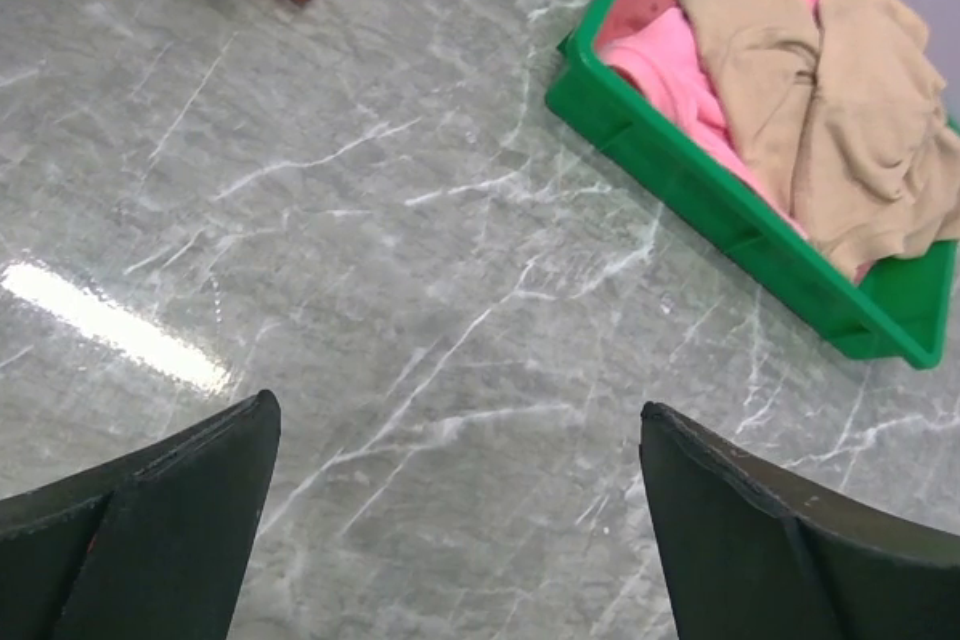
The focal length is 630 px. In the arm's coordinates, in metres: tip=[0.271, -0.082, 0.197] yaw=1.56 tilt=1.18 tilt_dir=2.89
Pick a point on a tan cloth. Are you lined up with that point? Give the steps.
Tan cloth: at (832, 101)
Spot straight below the gripper: (286, 451)
Gap right in the image ≈ 0.317 m
Gap up in the image ≈ 0.239 m
Image right, in the arm's axes = (cos(yaw), sin(yaw)) = (cos(1.56), sin(1.56)) = (0.011, 1.000)
Image up, in the arm's axes = (-sin(yaw), cos(yaw)) = (-1.000, 0.011)
Move = gap right × image right + gap up × image up = 0.317 × (0.011, 1.000) + 0.239 × (-1.000, 0.011) = (-0.236, 0.320) m
Goal = tip + move = (0.271, -0.082) + (-0.236, 0.320) = (0.035, 0.238) m
Length of the move = √((-0.236)² + 0.320²) = 0.398 m
Lined up (within 0.02 m)? 0.398 ≥ 0.02, so no
